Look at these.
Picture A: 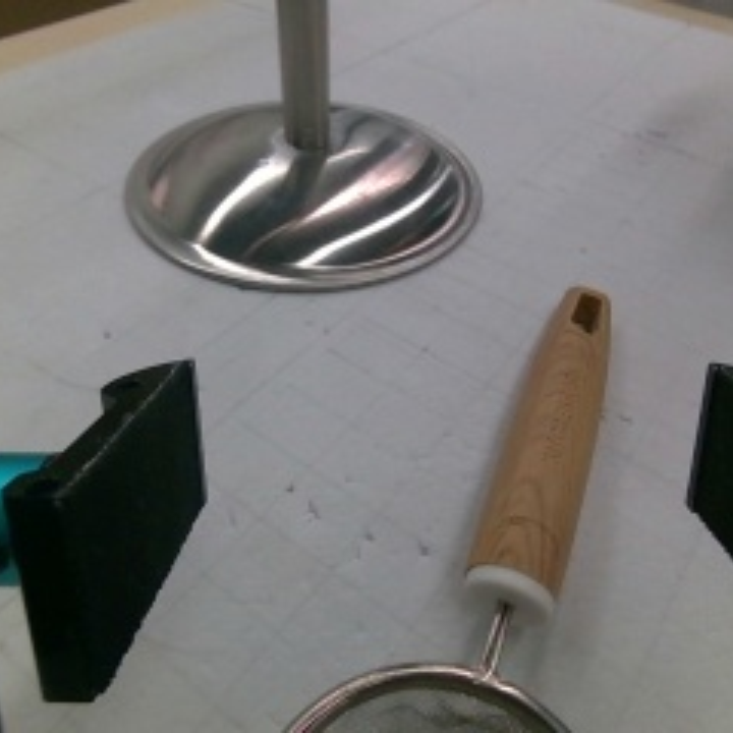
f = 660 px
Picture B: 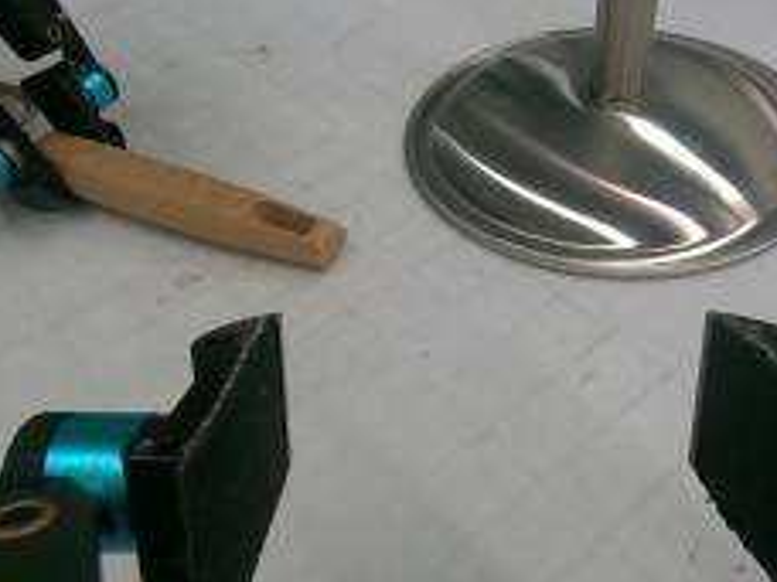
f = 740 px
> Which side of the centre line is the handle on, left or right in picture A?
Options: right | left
right
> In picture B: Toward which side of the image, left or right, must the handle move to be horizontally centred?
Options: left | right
right
